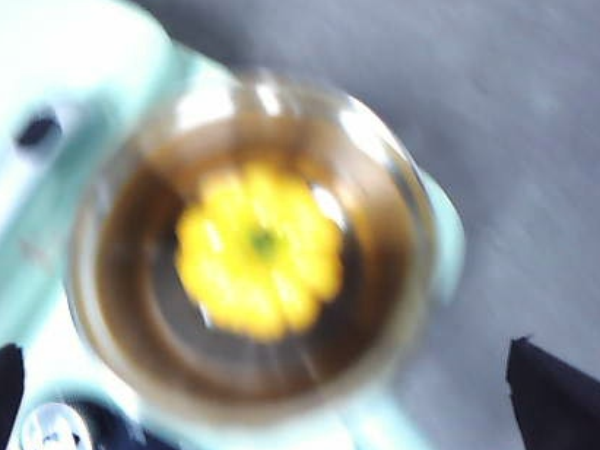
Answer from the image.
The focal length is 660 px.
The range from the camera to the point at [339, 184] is 29.6 cm.
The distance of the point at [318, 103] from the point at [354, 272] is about 8.1 cm.
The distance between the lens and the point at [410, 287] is 26.9 cm.
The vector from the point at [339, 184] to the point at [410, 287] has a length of 5.7 cm.
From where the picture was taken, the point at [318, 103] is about 27.1 cm away.
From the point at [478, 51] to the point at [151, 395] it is 30.4 cm.
